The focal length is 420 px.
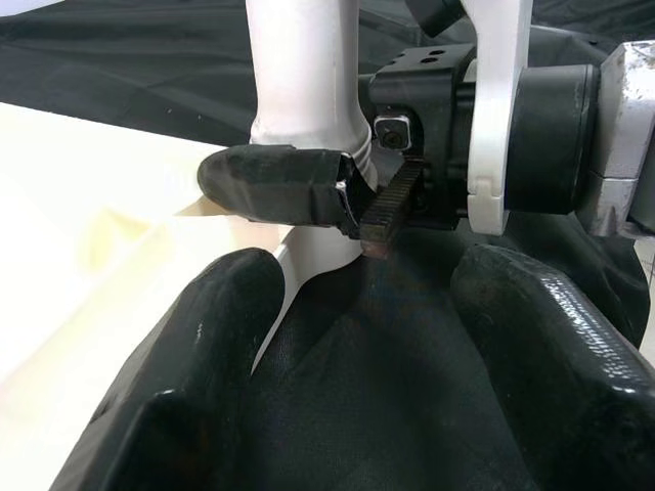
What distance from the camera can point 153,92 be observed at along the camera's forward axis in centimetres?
31.3

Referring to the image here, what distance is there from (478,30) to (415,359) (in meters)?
0.109

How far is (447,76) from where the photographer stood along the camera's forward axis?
12.2 centimetres

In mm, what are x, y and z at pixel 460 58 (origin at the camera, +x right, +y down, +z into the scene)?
(39, -57, 128)

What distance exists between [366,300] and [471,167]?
0.073 metres

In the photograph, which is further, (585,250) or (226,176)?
(585,250)

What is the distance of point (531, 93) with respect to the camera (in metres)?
0.117

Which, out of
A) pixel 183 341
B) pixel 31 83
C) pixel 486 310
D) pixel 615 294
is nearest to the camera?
pixel 183 341

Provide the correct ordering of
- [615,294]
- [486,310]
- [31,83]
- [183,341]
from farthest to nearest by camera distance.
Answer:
1. [31,83]
2. [615,294]
3. [486,310]
4. [183,341]

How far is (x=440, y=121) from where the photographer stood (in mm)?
128

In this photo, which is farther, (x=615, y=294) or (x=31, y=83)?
(x=31, y=83)

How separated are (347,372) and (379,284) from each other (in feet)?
0.140

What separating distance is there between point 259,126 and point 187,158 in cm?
4.7

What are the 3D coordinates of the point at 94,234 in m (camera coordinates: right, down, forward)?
(-0.106, -0.004, 0.185)

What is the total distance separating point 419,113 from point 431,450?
10.7 centimetres

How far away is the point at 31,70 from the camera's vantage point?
34.1cm

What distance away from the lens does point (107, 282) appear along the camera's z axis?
137 mm

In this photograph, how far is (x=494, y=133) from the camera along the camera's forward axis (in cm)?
11.6

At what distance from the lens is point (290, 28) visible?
14.3cm

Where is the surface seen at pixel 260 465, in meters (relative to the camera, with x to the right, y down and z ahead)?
(-0.023, 0.070, 0.131)

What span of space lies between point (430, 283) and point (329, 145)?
71 millimetres

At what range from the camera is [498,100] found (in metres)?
0.114

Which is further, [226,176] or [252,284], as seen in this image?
[226,176]
